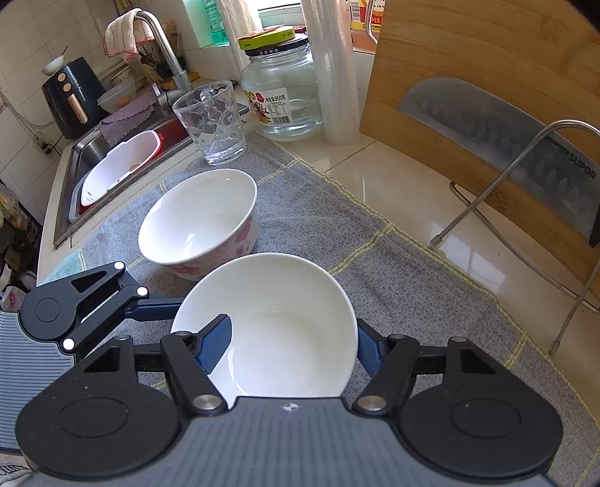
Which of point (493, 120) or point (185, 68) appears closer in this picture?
point (493, 120)

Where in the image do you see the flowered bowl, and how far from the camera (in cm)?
(198, 221), 26.5 cm

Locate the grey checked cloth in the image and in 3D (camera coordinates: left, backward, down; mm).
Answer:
(337,232), at (-40, -241, -21)

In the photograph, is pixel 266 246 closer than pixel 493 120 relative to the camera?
No

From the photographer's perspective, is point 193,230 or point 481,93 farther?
point 193,230

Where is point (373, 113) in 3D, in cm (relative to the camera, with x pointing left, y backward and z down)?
(-7.2, -21.7, -12.7)

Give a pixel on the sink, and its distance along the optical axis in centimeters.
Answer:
(85, 156), 68.7 centimeters

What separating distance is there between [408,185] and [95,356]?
0.285m

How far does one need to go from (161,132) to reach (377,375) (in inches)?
23.85

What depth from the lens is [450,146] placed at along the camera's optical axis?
0.171 metres

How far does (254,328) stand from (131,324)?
0.145 m

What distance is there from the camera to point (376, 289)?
204mm

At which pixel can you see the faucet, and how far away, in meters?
[165, 53], 0.432 meters

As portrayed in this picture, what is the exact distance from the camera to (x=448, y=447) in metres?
0.038

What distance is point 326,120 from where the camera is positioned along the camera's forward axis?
314 mm

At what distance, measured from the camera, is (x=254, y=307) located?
16.7cm

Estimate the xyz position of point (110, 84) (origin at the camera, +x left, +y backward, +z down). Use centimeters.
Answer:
(78.7, -84.9, -75.2)

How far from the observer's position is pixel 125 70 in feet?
2.776

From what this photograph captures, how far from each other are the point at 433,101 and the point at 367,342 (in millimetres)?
177

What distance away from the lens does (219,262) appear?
7.99 inches

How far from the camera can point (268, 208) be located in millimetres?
277

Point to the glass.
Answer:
(213, 123)
